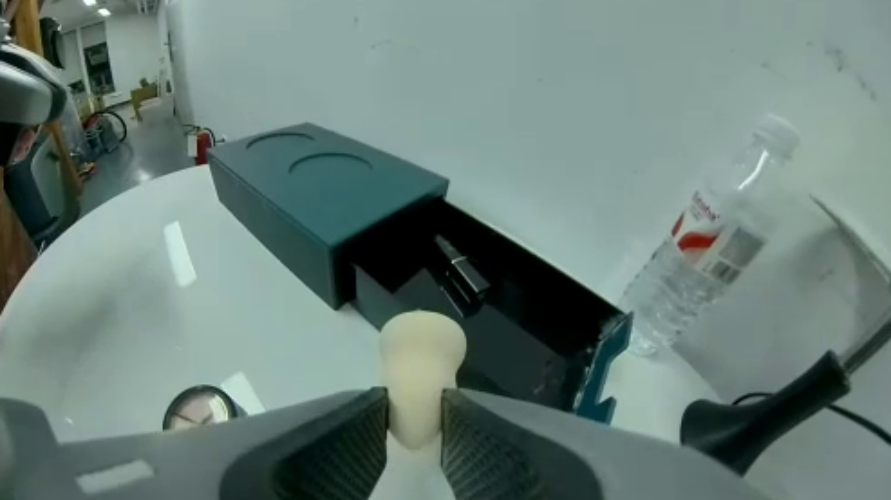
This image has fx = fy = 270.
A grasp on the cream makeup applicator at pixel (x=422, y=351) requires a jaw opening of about 3.3cm.
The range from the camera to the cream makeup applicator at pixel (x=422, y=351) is 11.9cm.
